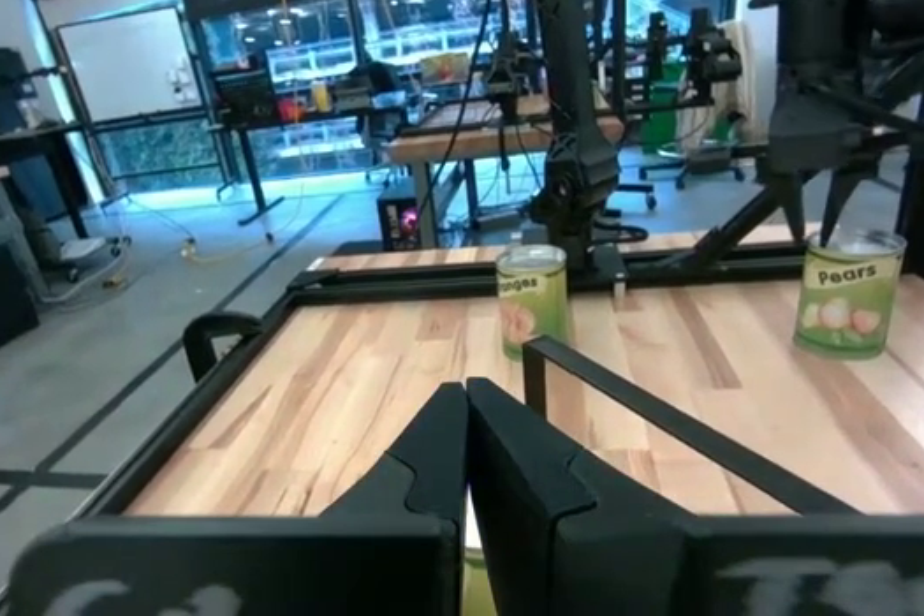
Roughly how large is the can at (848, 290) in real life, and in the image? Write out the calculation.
True size ~ 11.1 cm
Opposite edges: (837, 358), (859, 231)
Apparent size = sqrt((859 - 837)**2 + (358 - 231)**2) = 129 px
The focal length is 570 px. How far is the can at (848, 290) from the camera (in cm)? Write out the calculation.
Depth = focal length * true size / apparent size = 570 * 11.1 / 129 = 49.0 cm
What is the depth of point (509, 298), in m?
0.555
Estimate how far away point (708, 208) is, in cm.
337.0
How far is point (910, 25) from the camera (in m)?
0.390
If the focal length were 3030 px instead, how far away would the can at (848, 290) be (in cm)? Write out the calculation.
Depth = focal length * true size / apparent size = 3030 * 11.1 / 129 = 260.7 cm
